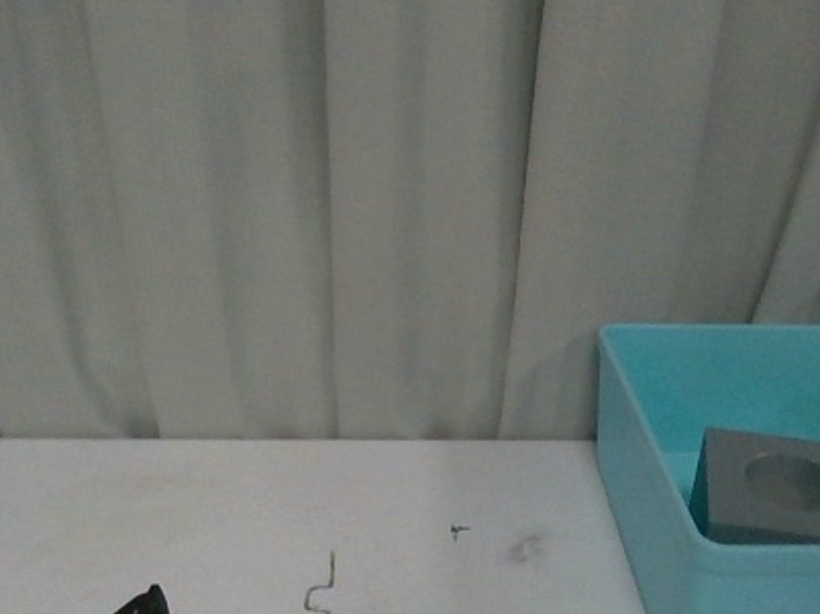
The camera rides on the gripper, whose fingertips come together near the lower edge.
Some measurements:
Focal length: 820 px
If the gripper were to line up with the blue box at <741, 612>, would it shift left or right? Right
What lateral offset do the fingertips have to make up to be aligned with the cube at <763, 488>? 7.1 inches right
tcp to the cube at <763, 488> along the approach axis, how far 11.2 inches
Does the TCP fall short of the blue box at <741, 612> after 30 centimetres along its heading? No
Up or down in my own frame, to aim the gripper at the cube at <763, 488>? Down
